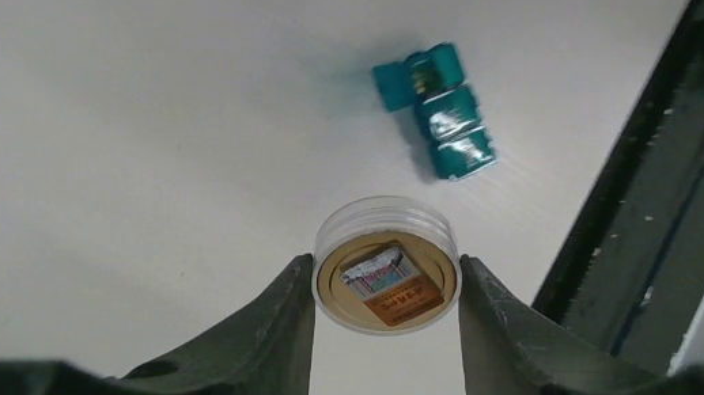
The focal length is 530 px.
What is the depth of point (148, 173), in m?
0.310
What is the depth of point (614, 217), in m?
0.423
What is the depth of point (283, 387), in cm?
9.9
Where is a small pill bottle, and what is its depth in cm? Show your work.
Position in the image: (388, 276)
Edges: (314, 266), (458, 266)
Size in pixels = 458 - 314 = 144 px
Physical size ≈ 3.8 cm
Distance from the camera = focal length × physical size / size in pixels = 530 × 3.8 / 144 = 14.0 cm
